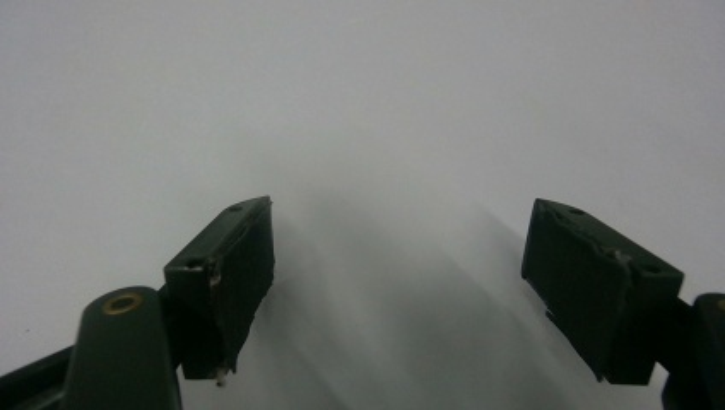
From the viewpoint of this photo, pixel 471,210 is 0.152 metres away.
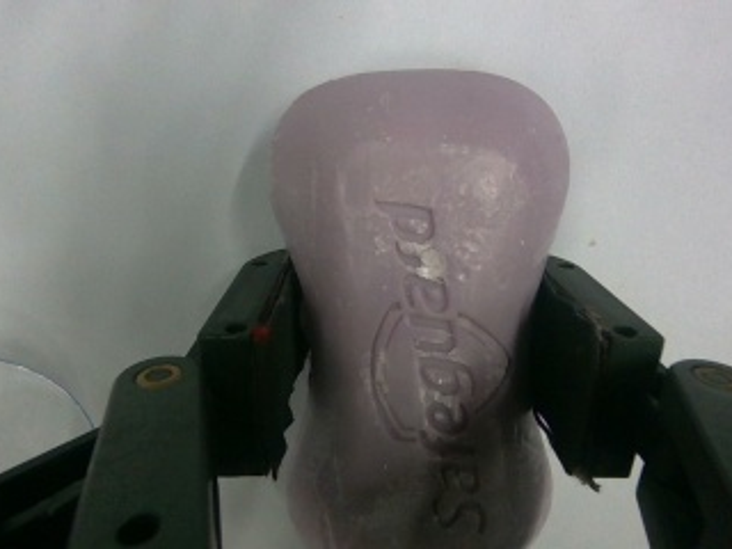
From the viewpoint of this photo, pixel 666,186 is 0.106 metres away.
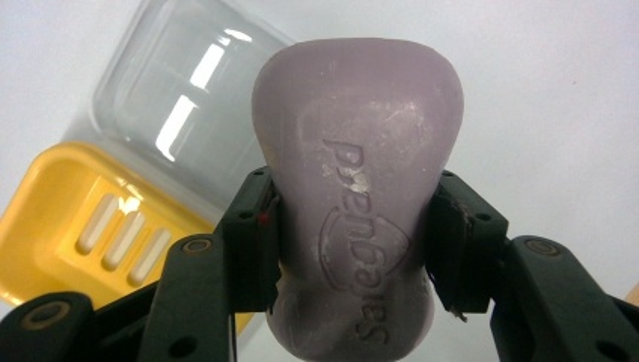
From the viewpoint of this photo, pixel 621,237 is 0.194 metres away.
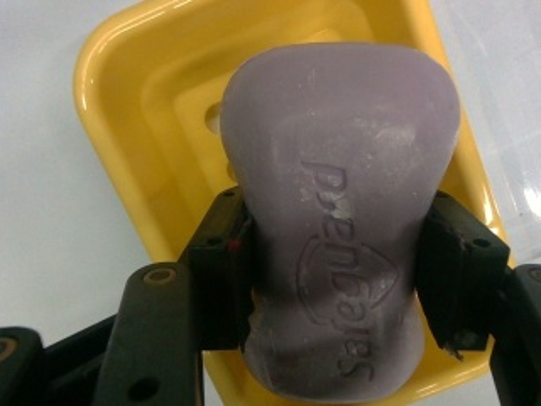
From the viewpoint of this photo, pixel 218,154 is 0.118 metres away.
